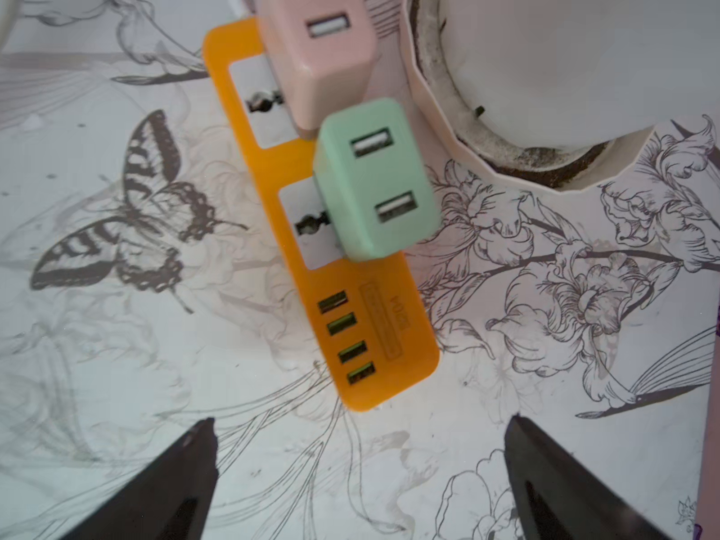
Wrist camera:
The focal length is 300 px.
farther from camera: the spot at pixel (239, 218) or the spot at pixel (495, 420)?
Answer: The spot at pixel (495, 420)
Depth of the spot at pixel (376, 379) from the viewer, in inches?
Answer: About 5.2 inches
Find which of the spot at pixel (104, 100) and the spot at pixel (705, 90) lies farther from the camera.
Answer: The spot at pixel (104, 100)
